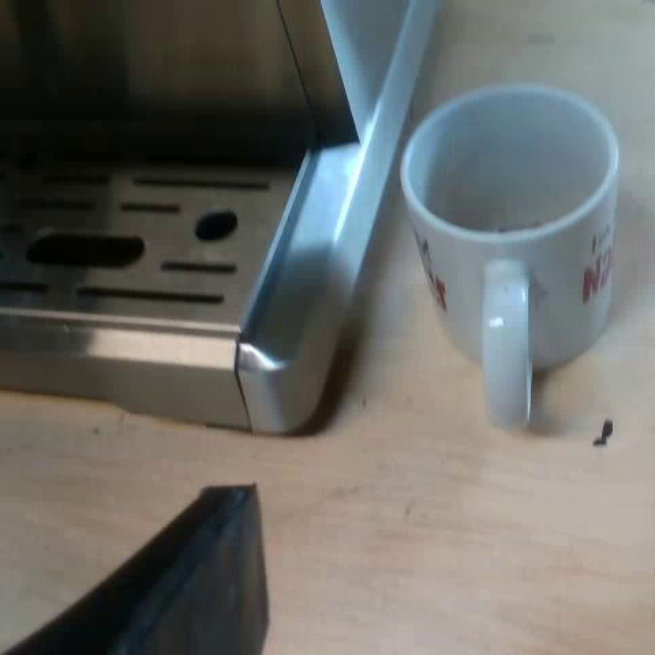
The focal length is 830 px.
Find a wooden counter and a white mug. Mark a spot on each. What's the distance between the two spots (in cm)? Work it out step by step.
Wooden counter: at (408, 519), depth ≈ 34.1 cm
White mug: at (511, 205), depth ≈ 37.5 cm
Offset across the image ≈ 14.1 cm
Depth offset = 37.5 - 34.1 = 3.4 cm
Distance = √(offset across the image² + depth offset²) = √(14.1² + 3.4²) = 14.5 cm
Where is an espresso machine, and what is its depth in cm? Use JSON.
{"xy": [163, 82], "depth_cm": 37.9}
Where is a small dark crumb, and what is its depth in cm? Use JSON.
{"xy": [605, 433], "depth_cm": 35.1}
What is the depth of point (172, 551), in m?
0.094
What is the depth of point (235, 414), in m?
0.354
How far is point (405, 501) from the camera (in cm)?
34.5
